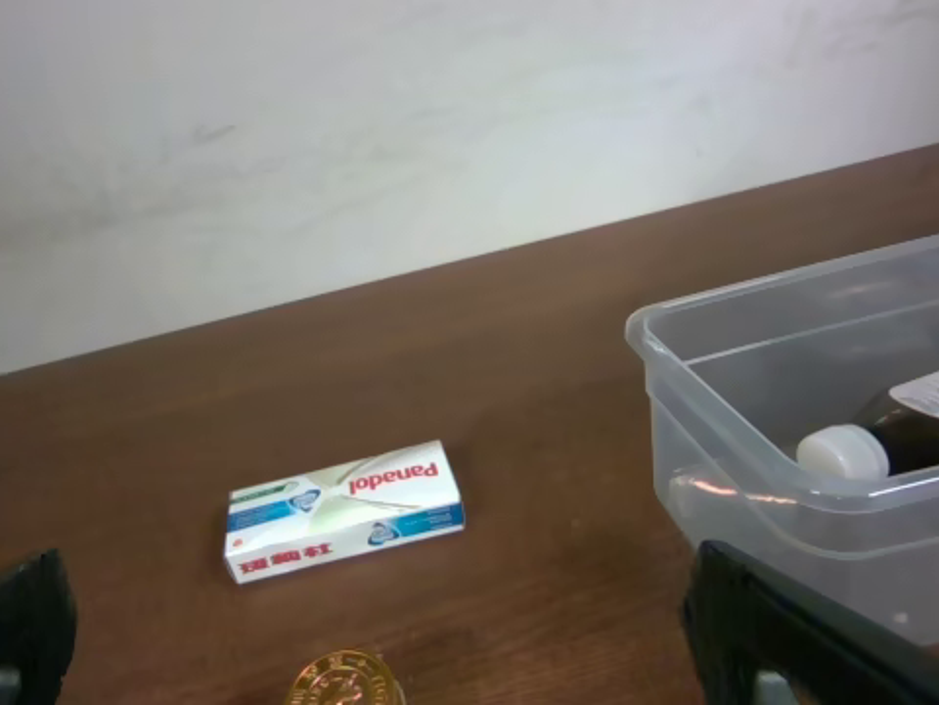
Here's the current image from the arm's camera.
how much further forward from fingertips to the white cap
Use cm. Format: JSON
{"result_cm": 16.3}
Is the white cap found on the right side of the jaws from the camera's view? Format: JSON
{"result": true}
